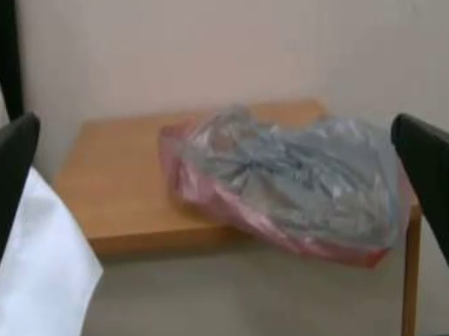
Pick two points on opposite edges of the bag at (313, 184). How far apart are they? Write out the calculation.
True size: about 23.1 cm
Edge pixels: (159, 155), (408, 202)
Apparent size = sqrt((408 - 159)^2 + (202 - 155)^2) = 253 px
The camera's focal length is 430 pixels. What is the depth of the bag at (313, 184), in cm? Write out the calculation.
Distance = focal length * true size / apparent size = 430 * 23.1 / 253 = 39.3 cm
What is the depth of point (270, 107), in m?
0.70
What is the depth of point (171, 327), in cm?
42.4
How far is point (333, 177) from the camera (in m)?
0.40
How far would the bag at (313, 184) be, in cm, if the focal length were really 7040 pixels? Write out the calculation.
Distance = focal length * true size / apparent size = 7040 * 23.1 / 253 = 642.8 cm
